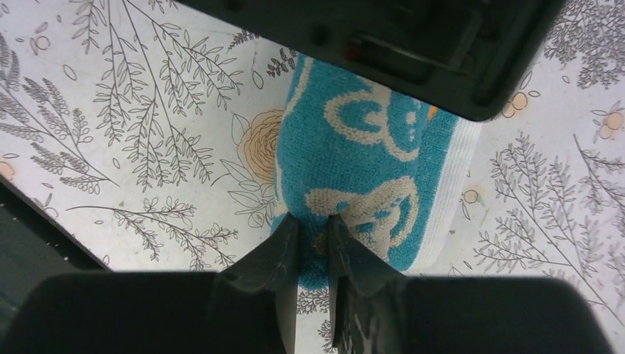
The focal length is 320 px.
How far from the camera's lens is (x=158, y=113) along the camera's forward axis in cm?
16.0

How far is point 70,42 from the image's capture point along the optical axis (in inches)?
5.93

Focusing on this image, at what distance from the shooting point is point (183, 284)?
33 mm

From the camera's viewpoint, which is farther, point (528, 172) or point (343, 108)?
point (528, 172)

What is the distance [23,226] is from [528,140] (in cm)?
27.9

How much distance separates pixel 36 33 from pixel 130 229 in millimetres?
103

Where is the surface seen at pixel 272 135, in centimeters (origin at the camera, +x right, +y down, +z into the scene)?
(-2.3, -2.4, 16.8)

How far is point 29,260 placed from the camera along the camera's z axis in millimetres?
168

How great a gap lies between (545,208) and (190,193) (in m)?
0.206

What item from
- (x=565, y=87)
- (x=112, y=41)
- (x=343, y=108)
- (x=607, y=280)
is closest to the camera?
(x=343, y=108)

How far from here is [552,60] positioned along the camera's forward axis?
0.568 feet

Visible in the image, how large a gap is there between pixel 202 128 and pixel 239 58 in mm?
40

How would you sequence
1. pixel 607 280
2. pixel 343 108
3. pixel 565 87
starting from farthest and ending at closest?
pixel 607 280 > pixel 565 87 > pixel 343 108

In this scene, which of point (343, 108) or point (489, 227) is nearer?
point (343, 108)

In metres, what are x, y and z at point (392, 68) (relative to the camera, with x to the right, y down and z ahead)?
(0.016, -0.023, 0.065)

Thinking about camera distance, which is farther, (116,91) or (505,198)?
(505,198)

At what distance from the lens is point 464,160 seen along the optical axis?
16.8cm

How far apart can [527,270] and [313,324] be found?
0.137 m

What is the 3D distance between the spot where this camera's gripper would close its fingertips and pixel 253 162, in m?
0.046

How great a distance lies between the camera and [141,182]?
166 mm

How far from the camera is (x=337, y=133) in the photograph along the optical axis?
0.406 ft

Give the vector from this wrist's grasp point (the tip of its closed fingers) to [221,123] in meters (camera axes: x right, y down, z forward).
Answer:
(-0.047, -0.047, 0.015)

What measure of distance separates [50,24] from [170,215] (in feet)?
0.346

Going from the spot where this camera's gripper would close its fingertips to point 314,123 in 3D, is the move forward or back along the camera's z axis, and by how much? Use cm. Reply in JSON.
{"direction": "back", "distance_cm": 2.5}

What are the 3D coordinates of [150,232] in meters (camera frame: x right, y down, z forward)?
(-0.089, 0.028, 0.172)

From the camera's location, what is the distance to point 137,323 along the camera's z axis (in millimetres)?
31

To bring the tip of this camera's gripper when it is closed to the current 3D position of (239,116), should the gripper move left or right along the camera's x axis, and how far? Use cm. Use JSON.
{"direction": "left", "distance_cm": 3.8}
